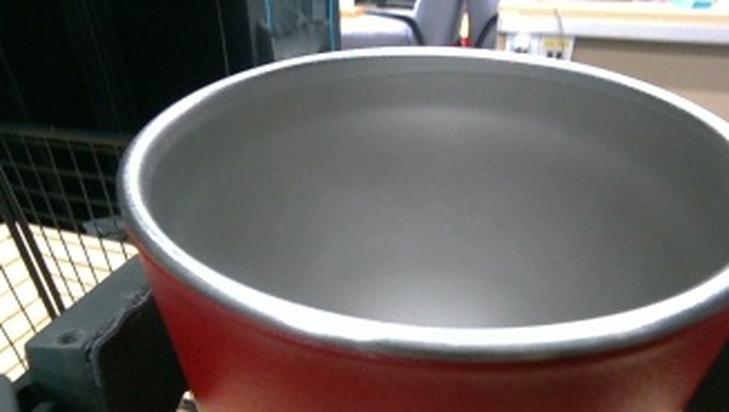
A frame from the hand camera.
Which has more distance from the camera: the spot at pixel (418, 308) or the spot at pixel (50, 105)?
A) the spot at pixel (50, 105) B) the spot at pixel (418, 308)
A) the spot at pixel (50, 105)
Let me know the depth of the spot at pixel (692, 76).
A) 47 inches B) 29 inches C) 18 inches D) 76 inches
A) 47 inches
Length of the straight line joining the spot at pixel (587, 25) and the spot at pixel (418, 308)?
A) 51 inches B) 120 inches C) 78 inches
A) 51 inches
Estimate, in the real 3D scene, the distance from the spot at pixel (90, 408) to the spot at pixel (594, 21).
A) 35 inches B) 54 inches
B) 54 inches
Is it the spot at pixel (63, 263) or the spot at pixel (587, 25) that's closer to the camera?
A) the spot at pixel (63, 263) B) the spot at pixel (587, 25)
A) the spot at pixel (63, 263)
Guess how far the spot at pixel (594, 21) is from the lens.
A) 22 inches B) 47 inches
B) 47 inches
